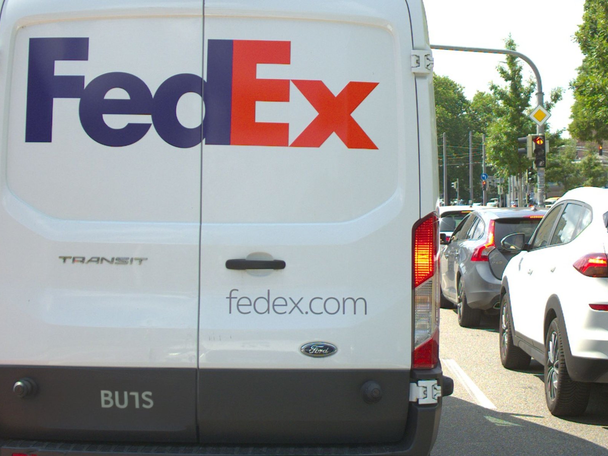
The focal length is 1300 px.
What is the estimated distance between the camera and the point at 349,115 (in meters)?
5.22

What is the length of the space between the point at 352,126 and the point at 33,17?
1.37 m

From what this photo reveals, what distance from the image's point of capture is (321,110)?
17.0ft

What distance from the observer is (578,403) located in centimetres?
897

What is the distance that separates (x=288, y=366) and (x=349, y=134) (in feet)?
3.10

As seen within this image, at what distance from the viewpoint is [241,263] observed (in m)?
5.14

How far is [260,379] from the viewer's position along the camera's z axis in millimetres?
5120

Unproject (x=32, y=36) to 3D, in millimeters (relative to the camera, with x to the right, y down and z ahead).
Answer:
(-1096, -768, 5252)

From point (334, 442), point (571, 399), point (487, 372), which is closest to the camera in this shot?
point (334, 442)

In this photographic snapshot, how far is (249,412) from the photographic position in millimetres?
5122

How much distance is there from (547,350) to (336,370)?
5.46m

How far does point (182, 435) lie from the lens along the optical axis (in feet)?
16.7

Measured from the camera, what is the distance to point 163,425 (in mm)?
5210

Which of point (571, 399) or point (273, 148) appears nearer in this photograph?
point (273, 148)

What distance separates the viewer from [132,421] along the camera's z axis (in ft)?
16.8

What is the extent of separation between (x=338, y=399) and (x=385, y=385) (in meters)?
0.19

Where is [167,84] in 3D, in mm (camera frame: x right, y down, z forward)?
(-546, -568, 5204)

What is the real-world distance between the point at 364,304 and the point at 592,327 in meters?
3.90

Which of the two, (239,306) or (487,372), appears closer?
(239,306)

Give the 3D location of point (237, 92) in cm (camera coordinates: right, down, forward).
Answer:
(-27, -54, 520)

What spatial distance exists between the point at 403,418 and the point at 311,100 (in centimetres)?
131

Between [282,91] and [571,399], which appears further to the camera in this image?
[571,399]

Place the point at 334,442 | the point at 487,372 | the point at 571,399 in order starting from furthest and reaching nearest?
the point at 487,372, the point at 571,399, the point at 334,442
